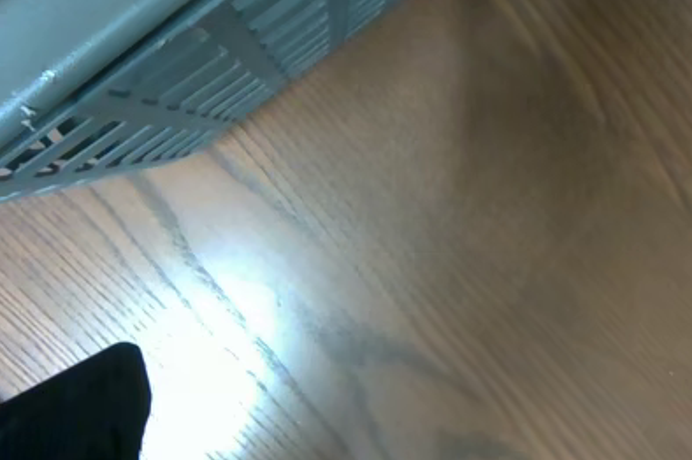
Relative to where the gripper currently aims, the grey basket at pixel (158, 25) lies fifty-four millimetres left and forty-eight millimetres up.
In the pointing direction, the distance still to close between the jaws and the grey basket at pixel (158, 25) is fifty-one millimetres.
